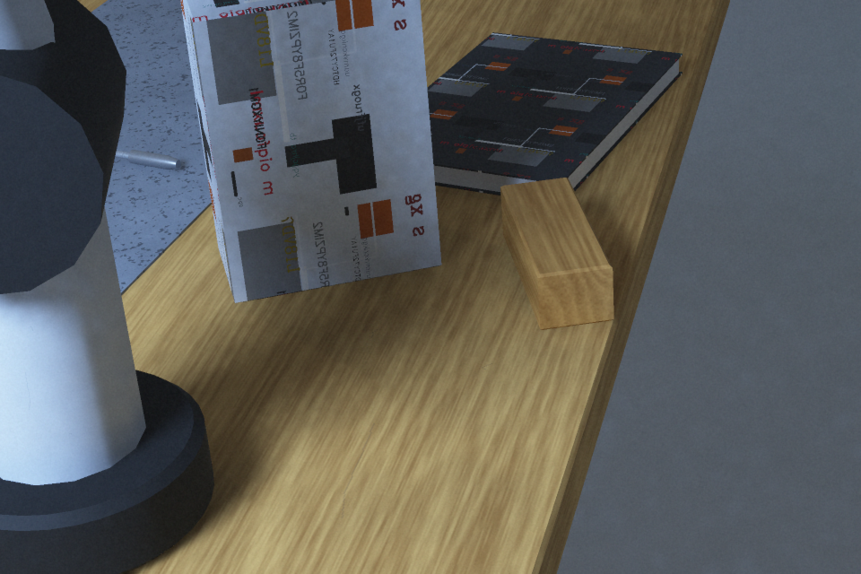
Query: Can you tell if the block at (557, 254) is more than 0.42 metres away from the camera? (yes/no)
Result: yes
Query: Guess how far pixel (546, 284) is from the lens. [m]
Result: 0.781
Query: Depth of the plug at (150, 159) from the viewer? [m]
Result: 0.975
Query: What is the depth value of pixel (831, 499)? [m]
Result: 1.953
